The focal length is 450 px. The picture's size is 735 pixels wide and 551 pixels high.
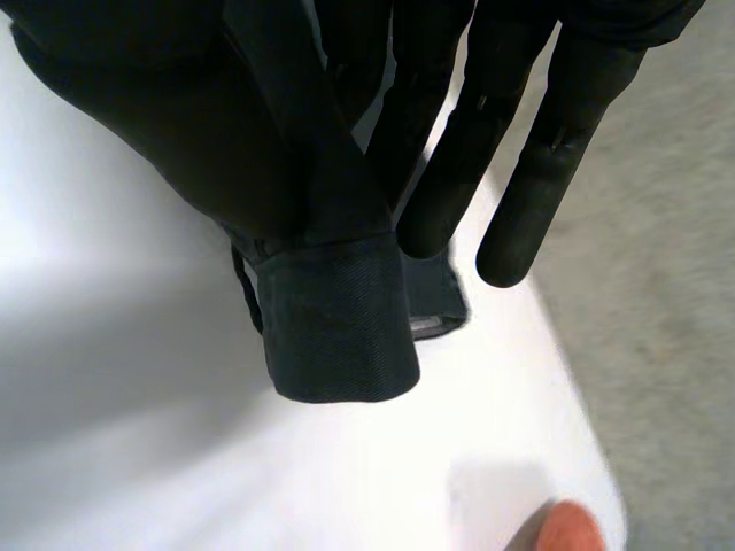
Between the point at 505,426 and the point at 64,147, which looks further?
the point at 505,426

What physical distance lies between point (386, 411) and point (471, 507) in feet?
0.42

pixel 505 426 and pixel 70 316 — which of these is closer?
pixel 70 316

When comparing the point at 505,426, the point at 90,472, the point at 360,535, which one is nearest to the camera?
the point at 90,472

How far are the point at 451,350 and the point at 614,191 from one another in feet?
1.19

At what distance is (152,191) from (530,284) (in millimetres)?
557

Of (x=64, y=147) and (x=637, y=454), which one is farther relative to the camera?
(x=637, y=454)

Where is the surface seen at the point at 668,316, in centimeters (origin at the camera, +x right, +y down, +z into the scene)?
(40.4, 5.9, 59.4)

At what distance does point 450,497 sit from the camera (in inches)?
14.99

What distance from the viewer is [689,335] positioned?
0.58 m

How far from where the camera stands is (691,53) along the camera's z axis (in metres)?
0.55

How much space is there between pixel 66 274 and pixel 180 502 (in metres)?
0.14

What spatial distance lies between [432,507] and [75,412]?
271 millimetres

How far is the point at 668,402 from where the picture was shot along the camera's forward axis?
0.60 m

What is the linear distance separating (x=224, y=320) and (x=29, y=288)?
10.5cm

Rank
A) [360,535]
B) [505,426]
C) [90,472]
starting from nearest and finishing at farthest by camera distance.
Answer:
[90,472] → [360,535] → [505,426]

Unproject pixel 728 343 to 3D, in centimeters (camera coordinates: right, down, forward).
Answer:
(45.3, 8.9, 55.5)

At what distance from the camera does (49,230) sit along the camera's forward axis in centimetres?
24.3

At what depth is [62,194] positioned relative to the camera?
0.827 ft

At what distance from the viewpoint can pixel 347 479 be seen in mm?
319

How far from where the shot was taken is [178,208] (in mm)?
293

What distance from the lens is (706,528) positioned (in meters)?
0.59

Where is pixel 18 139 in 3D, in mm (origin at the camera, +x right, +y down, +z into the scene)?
(-188, -72, 245)
